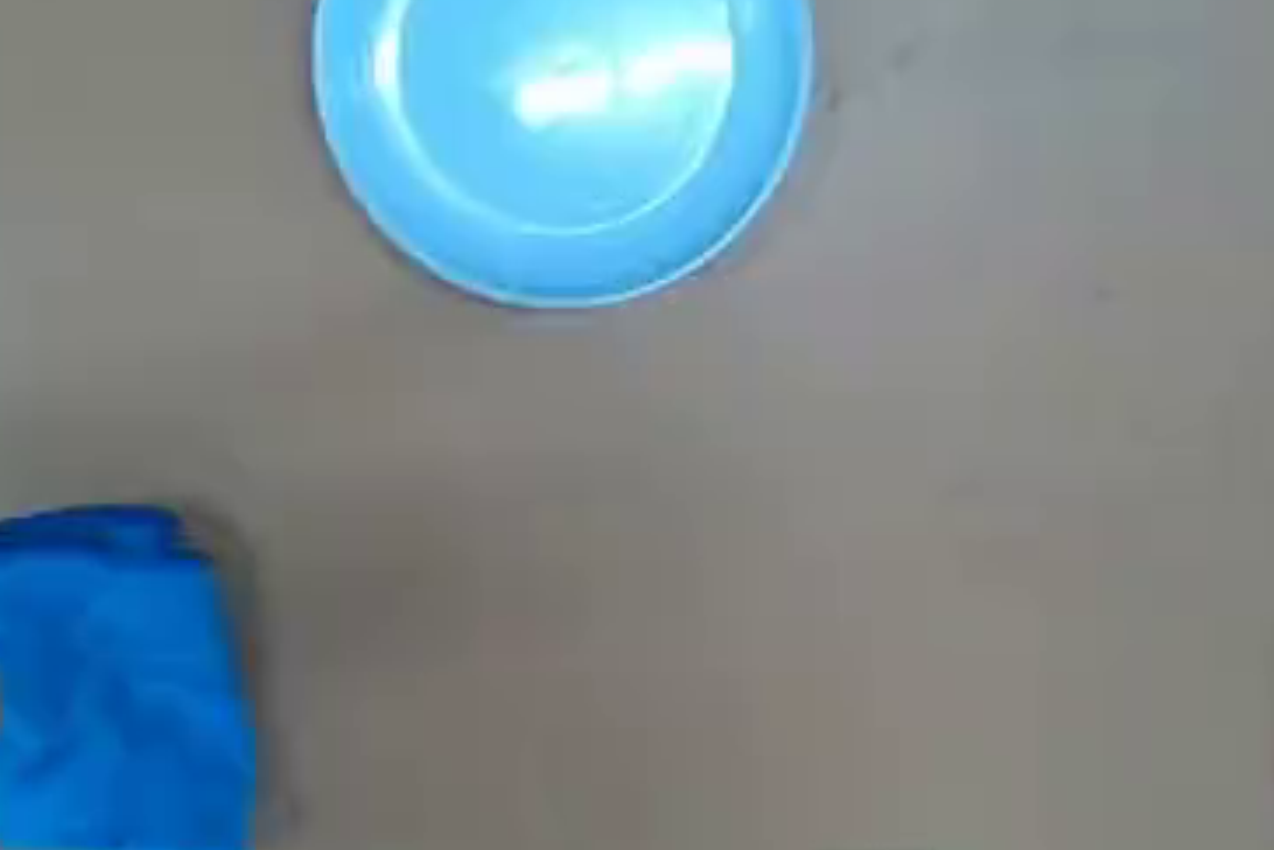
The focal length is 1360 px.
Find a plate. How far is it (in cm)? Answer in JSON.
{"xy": [565, 61], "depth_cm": 55.4}
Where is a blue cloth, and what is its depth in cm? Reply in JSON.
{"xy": [120, 753], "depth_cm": 58.7}
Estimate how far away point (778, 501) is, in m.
0.601
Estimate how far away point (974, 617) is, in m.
0.614
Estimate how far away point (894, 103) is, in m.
0.569
